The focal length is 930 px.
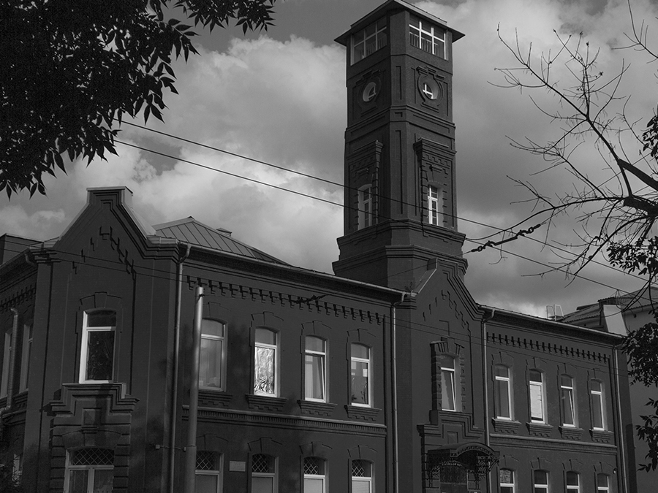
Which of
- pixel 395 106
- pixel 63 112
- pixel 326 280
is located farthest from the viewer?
pixel 395 106

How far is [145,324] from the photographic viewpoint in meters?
24.9

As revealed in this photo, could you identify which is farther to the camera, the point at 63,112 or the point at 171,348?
the point at 171,348

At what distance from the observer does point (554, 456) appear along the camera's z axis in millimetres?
34300

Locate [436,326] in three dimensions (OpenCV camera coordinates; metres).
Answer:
(3.61, 2.68, 31.39)

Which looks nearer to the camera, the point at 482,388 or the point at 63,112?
the point at 63,112

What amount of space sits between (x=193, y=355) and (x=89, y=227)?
15.4 ft

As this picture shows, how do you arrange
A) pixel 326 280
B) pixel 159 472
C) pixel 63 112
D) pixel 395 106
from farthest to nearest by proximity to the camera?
pixel 395 106 → pixel 326 280 → pixel 159 472 → pixel 63 112

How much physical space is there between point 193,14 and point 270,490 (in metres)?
19.4

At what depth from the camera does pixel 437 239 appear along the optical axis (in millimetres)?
33365

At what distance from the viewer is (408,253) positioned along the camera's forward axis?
105 ft

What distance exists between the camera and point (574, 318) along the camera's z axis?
163 ft

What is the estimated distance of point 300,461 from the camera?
88.2ft

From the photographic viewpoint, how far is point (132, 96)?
346 inches

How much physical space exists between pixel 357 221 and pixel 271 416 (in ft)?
33.0

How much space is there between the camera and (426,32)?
118ft

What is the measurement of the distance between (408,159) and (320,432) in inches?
432

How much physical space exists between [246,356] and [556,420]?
14.3 metres

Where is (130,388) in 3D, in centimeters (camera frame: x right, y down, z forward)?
(-526, 376, 2438)

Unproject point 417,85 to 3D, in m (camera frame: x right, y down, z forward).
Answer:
(3.24, -5.96, 34.79)

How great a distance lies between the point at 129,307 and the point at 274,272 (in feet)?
15.3

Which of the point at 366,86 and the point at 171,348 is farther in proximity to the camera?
the point at 366,86

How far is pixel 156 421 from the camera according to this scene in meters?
24.1
